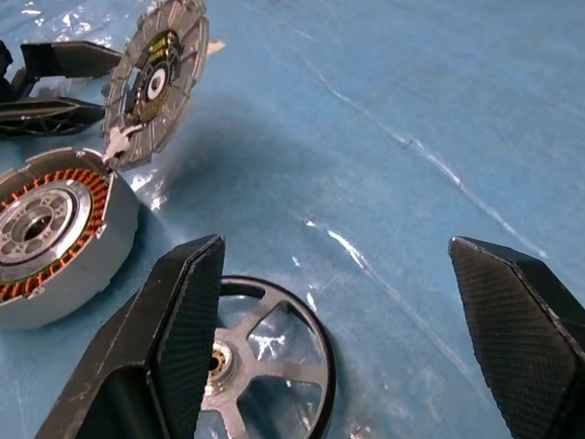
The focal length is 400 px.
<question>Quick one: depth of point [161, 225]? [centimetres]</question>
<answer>about 21.9cm</answer>
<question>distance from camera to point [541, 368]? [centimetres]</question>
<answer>about 6.8cm</answer>
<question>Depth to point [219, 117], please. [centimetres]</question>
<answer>about 26.0cm</answer>
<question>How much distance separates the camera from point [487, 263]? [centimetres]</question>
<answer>about 8.7cm</answer>
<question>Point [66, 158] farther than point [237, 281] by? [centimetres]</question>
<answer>about 5.2cm</answer>
